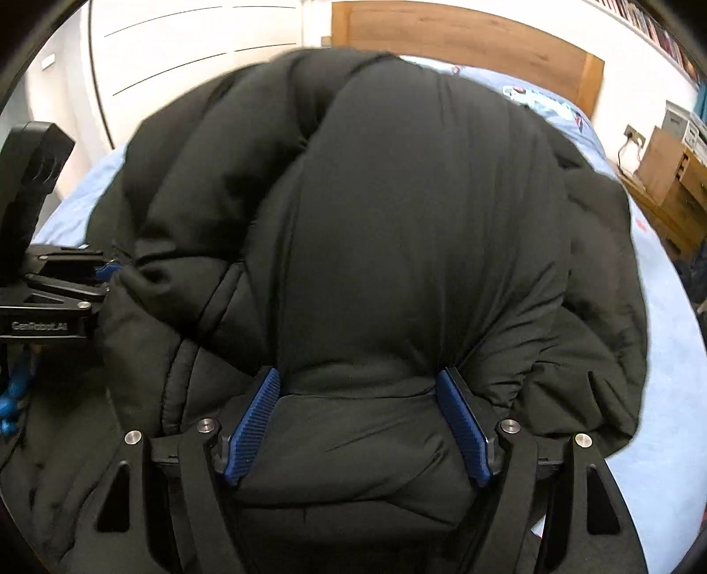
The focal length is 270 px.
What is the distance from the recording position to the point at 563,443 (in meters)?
0.06

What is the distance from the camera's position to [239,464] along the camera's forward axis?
0.06 meters

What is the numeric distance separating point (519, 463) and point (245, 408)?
8.7cm

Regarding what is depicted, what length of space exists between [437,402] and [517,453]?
0.144ft

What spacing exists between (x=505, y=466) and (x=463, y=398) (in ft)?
0.11

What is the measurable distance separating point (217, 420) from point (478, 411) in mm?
86

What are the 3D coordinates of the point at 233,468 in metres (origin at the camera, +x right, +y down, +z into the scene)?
(-0.035, 0.047, 0.059)

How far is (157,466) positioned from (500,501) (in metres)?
0.09

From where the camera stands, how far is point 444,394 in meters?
0.10

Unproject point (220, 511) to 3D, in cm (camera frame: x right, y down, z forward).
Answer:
(-3.1, 4.8, 4.2)

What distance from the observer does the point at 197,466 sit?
0.174 ft

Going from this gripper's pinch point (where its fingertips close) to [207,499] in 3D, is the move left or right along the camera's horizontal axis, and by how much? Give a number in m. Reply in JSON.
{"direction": "left", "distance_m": 0.037}

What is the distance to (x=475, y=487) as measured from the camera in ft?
0.20

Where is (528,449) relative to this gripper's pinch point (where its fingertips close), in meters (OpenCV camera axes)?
(0.048, 0.007, -0.070)

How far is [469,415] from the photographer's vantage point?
7.9 cm

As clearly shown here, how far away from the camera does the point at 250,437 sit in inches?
2.91

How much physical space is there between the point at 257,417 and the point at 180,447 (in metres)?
0.03

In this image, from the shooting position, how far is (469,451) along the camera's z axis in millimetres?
71

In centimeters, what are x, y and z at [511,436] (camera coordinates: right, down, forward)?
(4.6, 4.1, 6.6)

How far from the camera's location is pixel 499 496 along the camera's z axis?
0.151 feet
